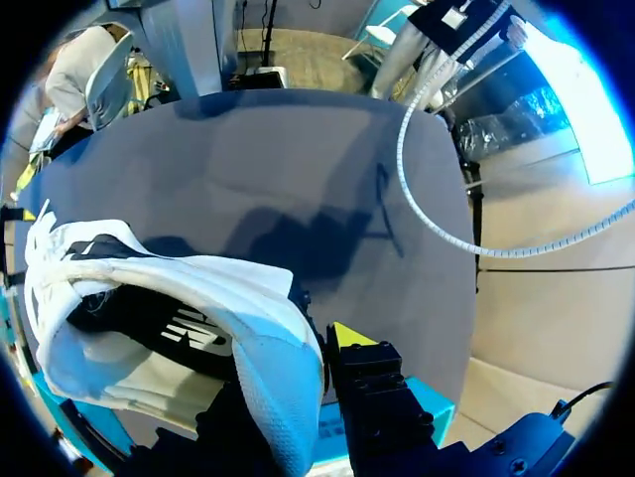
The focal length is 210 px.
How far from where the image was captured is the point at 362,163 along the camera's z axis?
374 mm

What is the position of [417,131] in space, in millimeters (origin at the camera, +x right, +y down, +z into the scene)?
(250, -275, 420)

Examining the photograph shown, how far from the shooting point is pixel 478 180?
1.45 meters

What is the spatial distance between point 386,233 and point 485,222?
161.5 centimetres

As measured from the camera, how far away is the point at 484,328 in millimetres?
1106

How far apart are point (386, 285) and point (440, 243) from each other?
168mm

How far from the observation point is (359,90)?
4.268 ft

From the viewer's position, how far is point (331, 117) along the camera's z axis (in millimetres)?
369

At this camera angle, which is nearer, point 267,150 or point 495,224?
point 267,150

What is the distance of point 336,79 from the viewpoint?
49.89 inches

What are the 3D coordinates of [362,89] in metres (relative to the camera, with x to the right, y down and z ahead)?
(0.371, -1.213, 1.309)

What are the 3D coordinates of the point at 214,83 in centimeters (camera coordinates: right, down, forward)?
(-38.8, -61.2, 56.4)

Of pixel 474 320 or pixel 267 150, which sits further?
pixel 474 320

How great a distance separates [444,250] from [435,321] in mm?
160

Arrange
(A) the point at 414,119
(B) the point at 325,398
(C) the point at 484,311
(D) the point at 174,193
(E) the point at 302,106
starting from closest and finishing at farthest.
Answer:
(D) the point at 174,193 < (B) the point at 325,398 < (E) the point at 302,106 < (A) the point at 414,119 < (C) the point at 484,311

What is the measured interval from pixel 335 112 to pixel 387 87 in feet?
3.63

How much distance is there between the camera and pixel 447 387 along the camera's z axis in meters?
0.40

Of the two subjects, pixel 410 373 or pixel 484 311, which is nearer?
pixel 410 373

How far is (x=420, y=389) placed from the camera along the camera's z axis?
12.39 inches

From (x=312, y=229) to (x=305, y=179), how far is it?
0.283 feet

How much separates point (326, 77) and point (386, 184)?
1.46 meters

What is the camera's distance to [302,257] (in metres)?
0.34

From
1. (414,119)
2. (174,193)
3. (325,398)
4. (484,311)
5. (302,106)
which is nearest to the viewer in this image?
(174,193)
